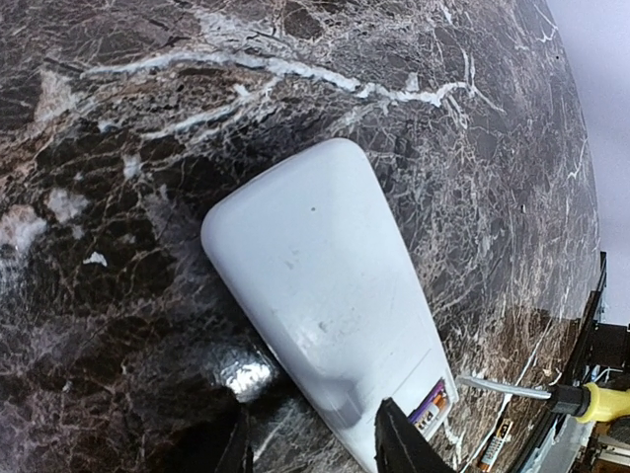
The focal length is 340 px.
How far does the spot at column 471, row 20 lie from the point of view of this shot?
Somewhere near 179 mm.
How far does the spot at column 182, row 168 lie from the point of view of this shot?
Somewhere near 85 mm.
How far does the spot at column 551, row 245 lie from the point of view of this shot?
Somewhere near 250 mm.
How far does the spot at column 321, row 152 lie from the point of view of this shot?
Somewhere near 88 mm.
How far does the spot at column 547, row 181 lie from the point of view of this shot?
Somewhere near 244 mm.
